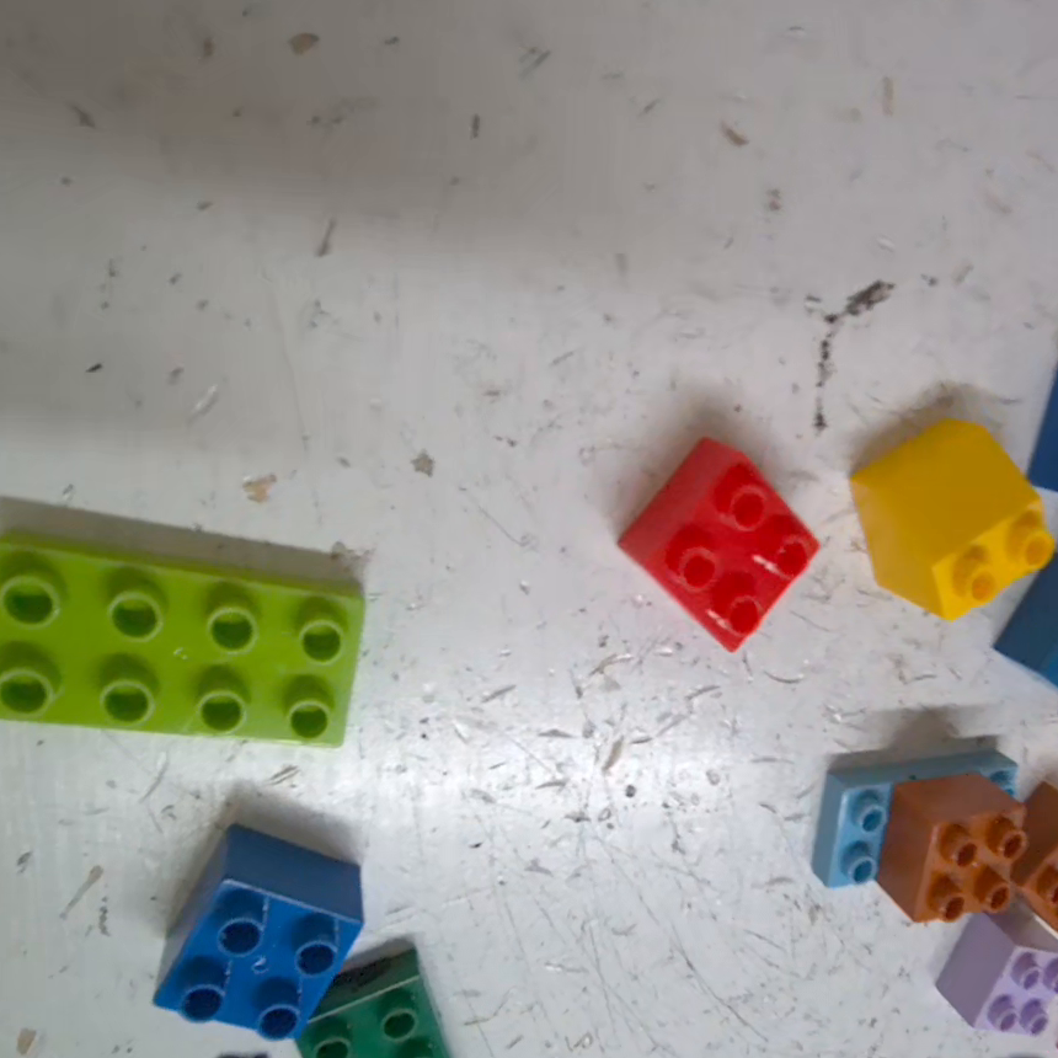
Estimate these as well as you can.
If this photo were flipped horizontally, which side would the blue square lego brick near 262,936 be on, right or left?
right
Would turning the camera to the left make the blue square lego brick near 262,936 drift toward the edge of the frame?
no
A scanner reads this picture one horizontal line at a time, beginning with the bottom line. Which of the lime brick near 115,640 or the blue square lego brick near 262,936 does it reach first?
the blue square lego brick
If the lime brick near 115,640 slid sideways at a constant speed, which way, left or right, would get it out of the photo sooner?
left
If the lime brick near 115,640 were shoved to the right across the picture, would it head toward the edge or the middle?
the middle
